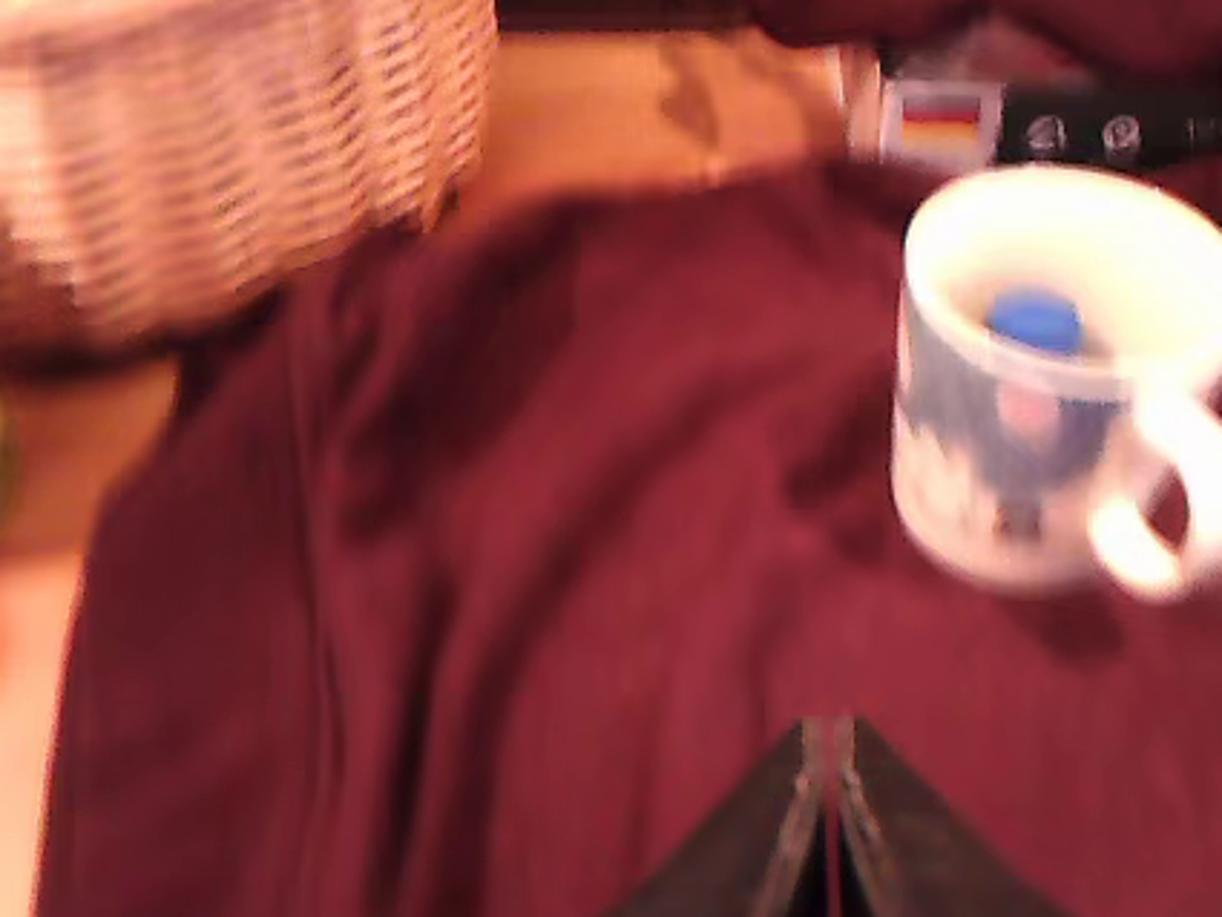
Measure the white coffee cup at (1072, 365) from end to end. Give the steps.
True span ≈ 10.9 cm
Endpoints: (1067, 585), (1078, 171)
Apparent span = √((1078 - 1067)² + (585 - 171)²) = 414 px
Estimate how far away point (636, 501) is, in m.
0.351
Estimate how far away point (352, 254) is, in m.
0.361
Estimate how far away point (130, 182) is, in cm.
33.4
